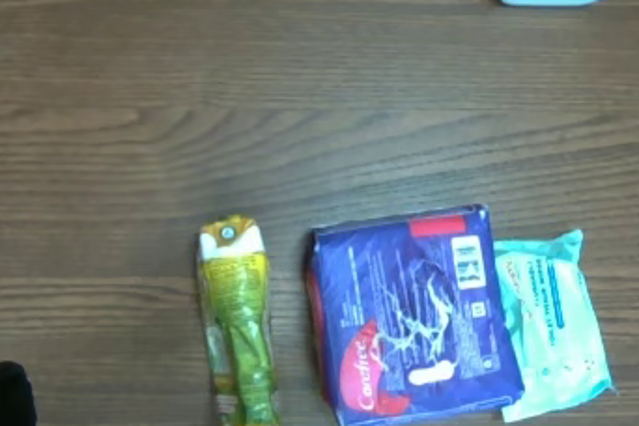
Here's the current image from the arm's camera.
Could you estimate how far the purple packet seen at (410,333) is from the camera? 14.8 in
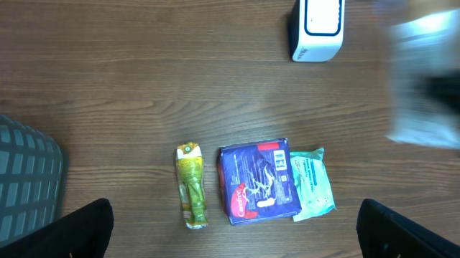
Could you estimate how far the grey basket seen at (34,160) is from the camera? 12.3 in
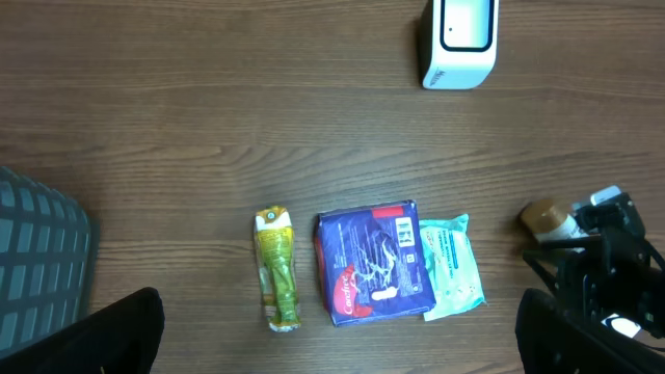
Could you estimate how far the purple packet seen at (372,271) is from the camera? 14.8 in
